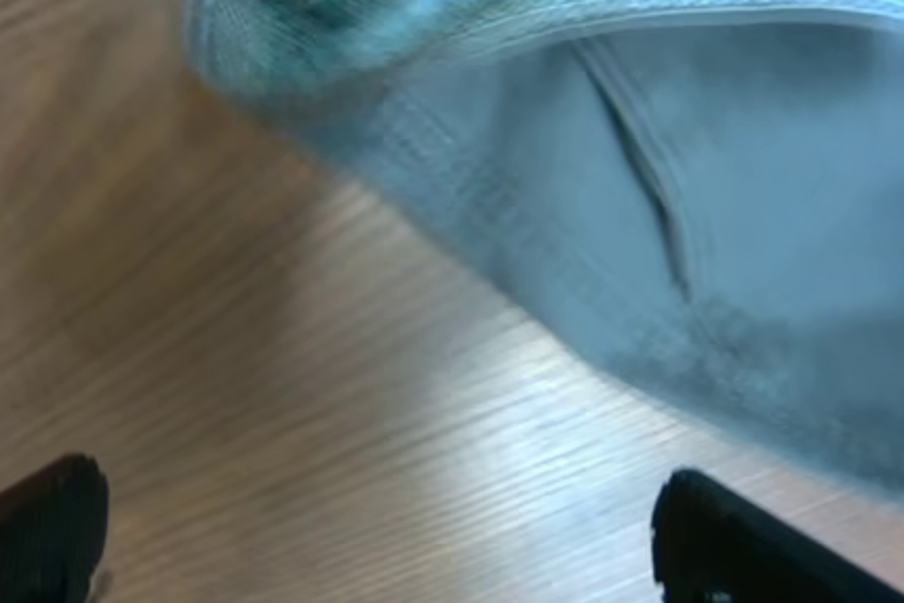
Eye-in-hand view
Moving straight along its axis, the tool tip reaches the level of the wrinkled grey cloth seen at x=690, y=102 after 11.4 centimetres.
The sideways and vertical offset from the gripper's axis to the wrinkled grey cloth seen at x=690, y=102 is 8.3 centimetres right and 2.7 centimetres up.
